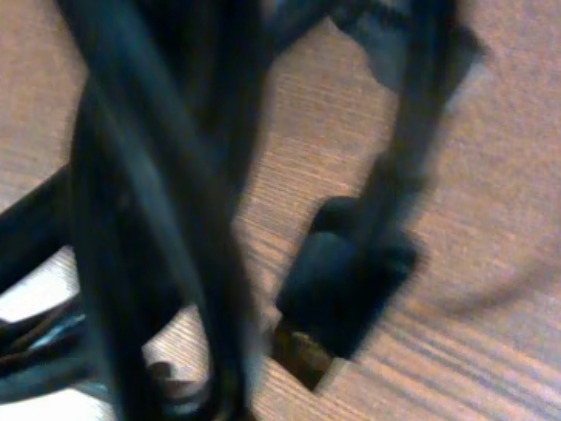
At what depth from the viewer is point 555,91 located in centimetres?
21.0

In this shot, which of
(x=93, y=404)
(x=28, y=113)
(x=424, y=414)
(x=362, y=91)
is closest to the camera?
(x=424, y=414)

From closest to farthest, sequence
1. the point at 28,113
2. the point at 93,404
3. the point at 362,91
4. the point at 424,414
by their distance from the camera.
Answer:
the point at 424,414
the point at 362,91
the point at 93,404
the point at 28,113

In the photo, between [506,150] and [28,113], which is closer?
[506,150]

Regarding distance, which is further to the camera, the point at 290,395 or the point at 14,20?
the point at 14,20

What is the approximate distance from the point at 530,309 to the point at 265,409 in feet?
0.376

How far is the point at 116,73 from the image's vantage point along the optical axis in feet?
0.223

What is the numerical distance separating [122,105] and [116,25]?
11mm

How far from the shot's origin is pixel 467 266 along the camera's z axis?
0.211 m

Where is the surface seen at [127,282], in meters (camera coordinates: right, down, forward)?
(-0.023, 0.011, 0.073)

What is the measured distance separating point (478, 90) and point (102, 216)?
0.612ft

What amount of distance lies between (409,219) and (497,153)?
41mm

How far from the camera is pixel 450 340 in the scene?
210 millimetres

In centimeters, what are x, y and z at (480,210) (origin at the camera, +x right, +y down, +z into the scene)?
(7.7, 0.0, 21.2)

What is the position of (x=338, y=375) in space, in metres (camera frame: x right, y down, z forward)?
(0.024, 0.070, 0.220)

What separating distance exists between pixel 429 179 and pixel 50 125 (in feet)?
0.690

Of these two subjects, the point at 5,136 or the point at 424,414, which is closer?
the point at 424,414

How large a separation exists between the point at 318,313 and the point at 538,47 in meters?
0.158

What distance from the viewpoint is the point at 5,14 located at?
304mm

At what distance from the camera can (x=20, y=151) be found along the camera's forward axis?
286 mm

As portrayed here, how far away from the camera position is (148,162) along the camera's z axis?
0.071 metres

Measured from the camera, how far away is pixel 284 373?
0.226 meters

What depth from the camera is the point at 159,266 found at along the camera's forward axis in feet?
0.249
